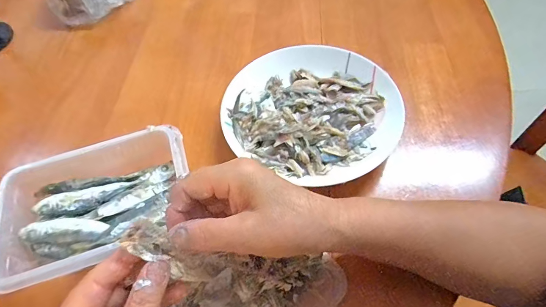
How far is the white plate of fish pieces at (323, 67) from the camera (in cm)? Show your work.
Opposite edges: (219, 116), (405, 116)
Real size ≈ 22.2 cm
Size in the image = 405 − 219 = 186 px
Focal length ≈ 320 px
Depth = focal length × real size / size in the image = 320 × 22.2 / 186 = 38.2 cm
